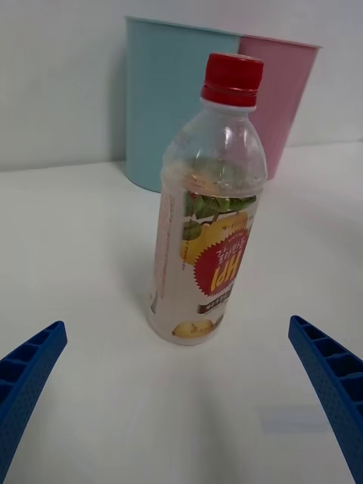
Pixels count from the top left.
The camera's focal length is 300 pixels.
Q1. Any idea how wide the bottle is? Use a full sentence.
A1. Width-wise, the bottle comes in at 6.1 cm.

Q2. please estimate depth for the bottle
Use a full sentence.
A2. Seen from the camera, the bottle lies at a depth of 16.8 cm.

